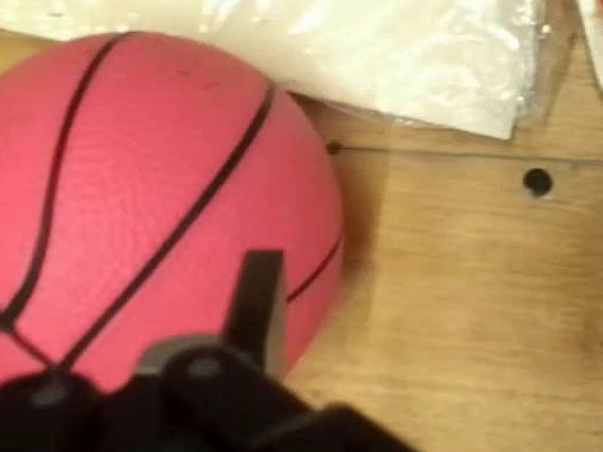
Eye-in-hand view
- the depth at the spot at pixel (360,54)? Report lengths in millimeters.
- I'd say 258 millimeters.
- how far apart the spot at pixel (171,2) and the spot at pixel (83,18)
Report lengths in millimeters.
- Around 33 millimeters.
- Calculate the distance from the spot at pixel (33,342) to the spot at pixel (591,172). Report lengths in millimeters.
- Roughly 170 millimeters.
- the depth at the spot at pixel (171,2)? Report lengths in millimeters.
- 278 millimeters or so.
